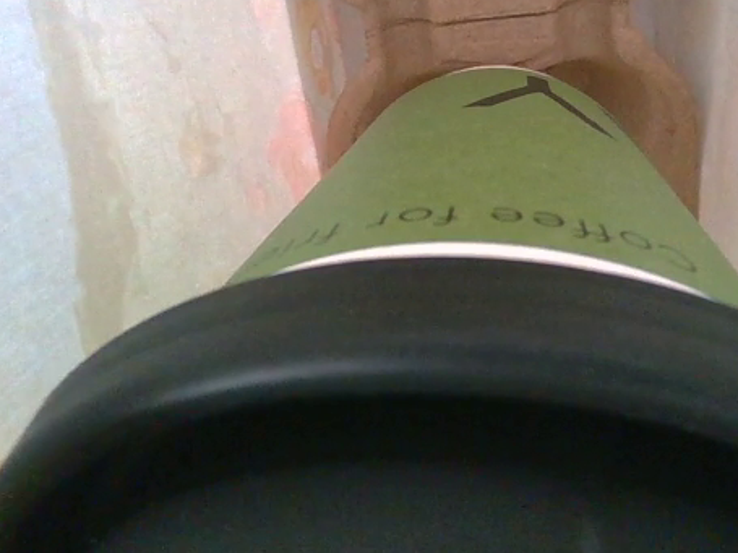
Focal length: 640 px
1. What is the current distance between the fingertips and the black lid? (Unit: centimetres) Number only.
4.9
